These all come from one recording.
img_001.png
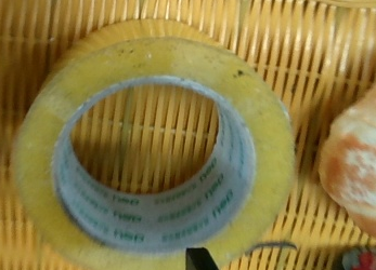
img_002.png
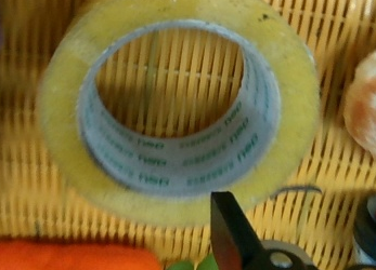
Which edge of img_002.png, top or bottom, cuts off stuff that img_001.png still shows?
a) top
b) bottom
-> a) top
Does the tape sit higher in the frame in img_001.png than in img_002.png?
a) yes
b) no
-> b) no
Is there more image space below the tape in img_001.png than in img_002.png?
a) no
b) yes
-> a) no
